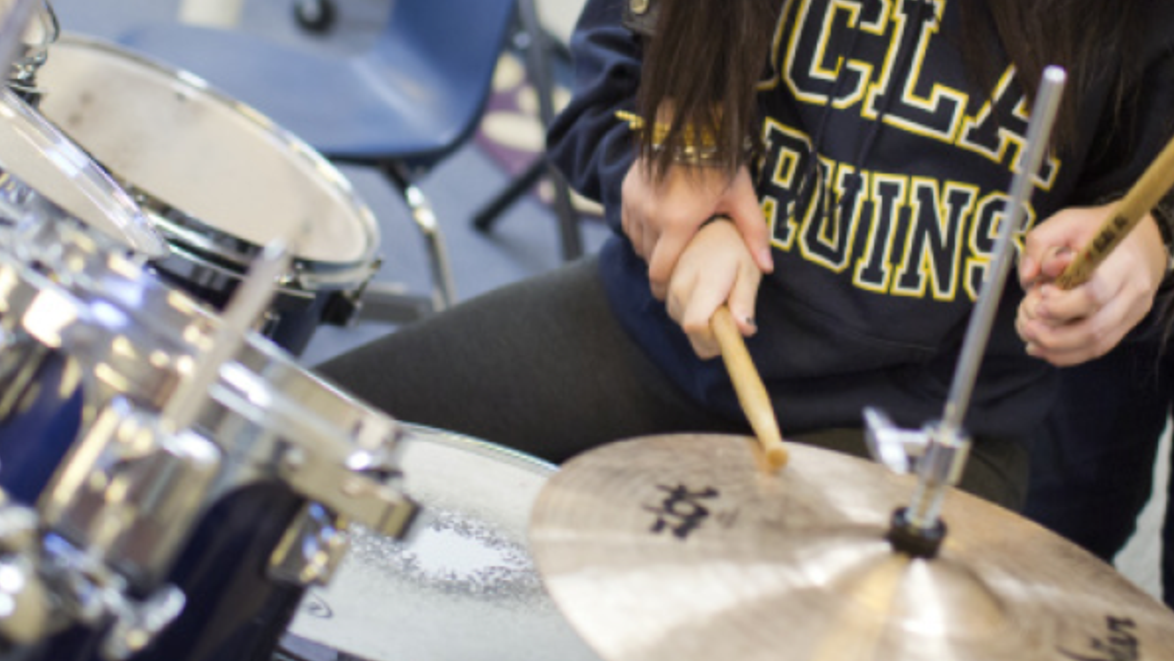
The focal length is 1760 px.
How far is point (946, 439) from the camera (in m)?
1.017
